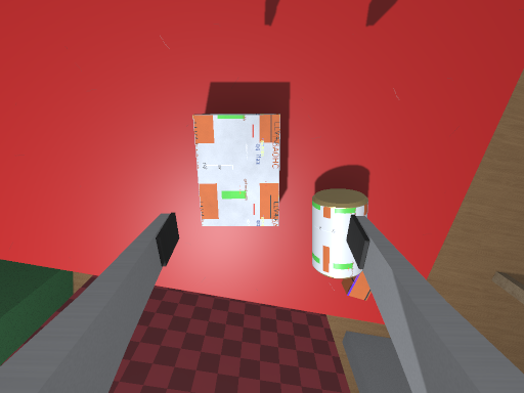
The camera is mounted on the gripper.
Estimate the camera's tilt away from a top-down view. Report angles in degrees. 18
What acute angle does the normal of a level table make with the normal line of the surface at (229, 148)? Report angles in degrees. 0
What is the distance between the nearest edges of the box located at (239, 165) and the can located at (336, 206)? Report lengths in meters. 0.048
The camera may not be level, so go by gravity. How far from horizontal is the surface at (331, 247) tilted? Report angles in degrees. 30
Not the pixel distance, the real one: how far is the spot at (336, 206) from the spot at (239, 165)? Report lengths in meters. 0.130
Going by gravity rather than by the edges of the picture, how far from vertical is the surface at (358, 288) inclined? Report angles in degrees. 89
